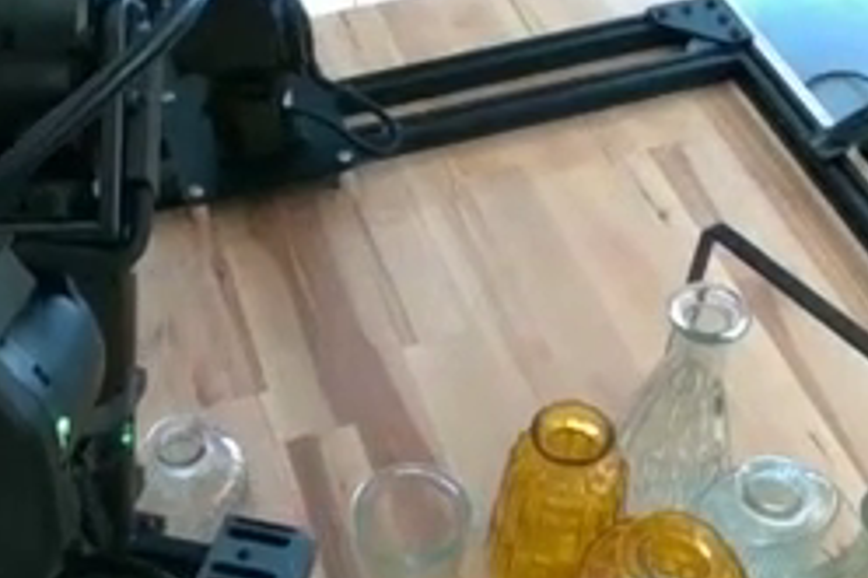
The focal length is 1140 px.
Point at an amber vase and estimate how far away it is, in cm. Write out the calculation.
Location: (558, 499)
Opposite edges: (502, 488), (611, 525)
Size in pixels = sqrt((611 - 502)**2 + (525 - 488)**2) = 115 px
Real size ~ 5.1 cm
Depth = focal length * real size / size in pixels = 1140 * 5.1 / 115 = 50.6 cm
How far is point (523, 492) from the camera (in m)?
0.51
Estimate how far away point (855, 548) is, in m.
0.46
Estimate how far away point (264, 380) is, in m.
0.72
